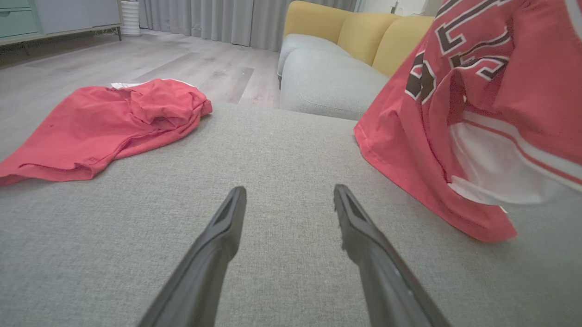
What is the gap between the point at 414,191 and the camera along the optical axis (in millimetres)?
286

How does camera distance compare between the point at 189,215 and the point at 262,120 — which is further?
the point at 262,120

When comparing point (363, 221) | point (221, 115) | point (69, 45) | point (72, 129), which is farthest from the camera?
point (69, 45)

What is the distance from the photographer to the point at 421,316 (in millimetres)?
51

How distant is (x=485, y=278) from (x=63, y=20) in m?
2.760

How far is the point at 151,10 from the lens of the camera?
3.197 metres

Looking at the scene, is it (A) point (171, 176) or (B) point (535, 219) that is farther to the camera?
(B) point (535, 219)

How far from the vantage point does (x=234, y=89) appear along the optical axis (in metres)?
1.696

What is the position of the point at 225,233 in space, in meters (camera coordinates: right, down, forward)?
(-0.023, 0.024, 0.077)

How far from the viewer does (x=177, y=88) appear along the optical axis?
14.40 inches

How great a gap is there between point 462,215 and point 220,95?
1551 millimetres

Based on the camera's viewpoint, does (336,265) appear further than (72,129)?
No

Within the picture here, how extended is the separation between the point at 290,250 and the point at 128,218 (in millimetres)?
151

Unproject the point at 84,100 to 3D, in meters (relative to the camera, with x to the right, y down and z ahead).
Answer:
(-0.275, -0.084, 0.290)

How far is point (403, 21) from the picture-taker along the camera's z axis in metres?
1.371

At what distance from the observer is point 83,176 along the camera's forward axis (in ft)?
0.745

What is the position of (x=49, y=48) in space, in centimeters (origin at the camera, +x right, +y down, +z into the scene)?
(-205.8, -98.9, 180.9)

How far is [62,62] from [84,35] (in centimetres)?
116.1

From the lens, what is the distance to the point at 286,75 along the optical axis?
1.166m

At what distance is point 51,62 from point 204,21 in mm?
2277

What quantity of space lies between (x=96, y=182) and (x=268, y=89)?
175.4 centimetres

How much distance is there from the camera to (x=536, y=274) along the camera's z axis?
227 millimetres

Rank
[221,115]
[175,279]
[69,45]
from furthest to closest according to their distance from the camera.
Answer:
1. [69,45]
2. [221,115]
3. [175,279]
